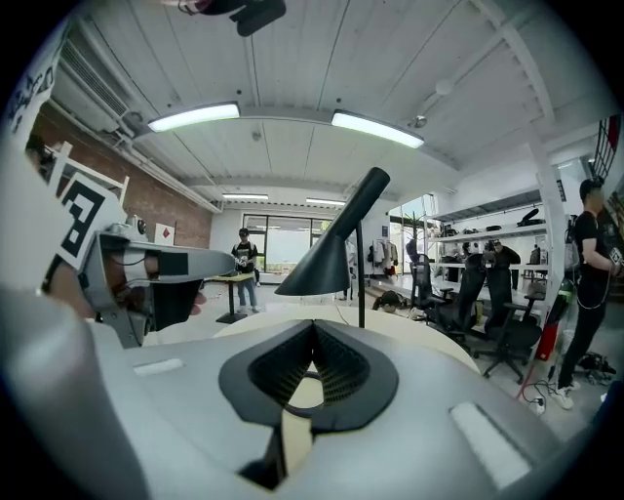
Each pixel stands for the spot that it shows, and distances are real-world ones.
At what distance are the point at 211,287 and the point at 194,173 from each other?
233.1cm

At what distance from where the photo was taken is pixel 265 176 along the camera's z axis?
7.463 feet

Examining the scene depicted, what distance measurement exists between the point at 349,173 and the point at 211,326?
2763mm

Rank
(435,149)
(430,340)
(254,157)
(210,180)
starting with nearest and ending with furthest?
(430,340), (435,149), (254,157), (210,180)

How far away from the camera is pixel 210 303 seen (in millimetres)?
1937

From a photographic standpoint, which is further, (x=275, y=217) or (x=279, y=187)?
(x=275, y=217)

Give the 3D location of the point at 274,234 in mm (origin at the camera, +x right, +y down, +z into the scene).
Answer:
(-946, -369, 3318)

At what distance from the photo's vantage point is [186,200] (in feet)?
7.710

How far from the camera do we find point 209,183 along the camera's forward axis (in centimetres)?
217.1

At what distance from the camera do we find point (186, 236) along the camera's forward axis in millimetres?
2475

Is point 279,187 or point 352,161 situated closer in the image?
point 352,161

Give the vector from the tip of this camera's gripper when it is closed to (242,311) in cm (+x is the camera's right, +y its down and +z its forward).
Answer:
(-97.6, 75.7, 167.3)

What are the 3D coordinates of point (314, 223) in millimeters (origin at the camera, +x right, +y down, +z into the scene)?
(-21, -653, 3423)

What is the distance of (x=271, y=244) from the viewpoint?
3314mm

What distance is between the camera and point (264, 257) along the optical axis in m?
3.300

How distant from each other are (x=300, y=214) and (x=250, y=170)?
5.115 ft

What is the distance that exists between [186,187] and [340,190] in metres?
2.748

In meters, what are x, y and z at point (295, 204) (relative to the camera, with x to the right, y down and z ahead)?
(-0.462, -1.099, 3.386)

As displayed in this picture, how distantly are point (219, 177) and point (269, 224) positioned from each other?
4.772ft

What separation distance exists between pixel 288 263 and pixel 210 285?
195.5 cm

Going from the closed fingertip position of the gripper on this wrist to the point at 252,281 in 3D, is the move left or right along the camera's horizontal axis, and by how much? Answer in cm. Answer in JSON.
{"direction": "left", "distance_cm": 81.3}

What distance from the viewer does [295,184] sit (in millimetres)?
2417

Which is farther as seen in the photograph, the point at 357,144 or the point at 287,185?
the point at 287,185

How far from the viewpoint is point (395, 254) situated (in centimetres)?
377.0

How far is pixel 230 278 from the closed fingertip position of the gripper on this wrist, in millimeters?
1574

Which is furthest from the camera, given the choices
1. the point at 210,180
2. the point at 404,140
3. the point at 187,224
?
the point at 187,224

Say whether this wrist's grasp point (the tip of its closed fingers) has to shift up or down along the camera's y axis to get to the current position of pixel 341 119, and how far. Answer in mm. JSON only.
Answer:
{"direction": "up", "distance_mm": 1066}
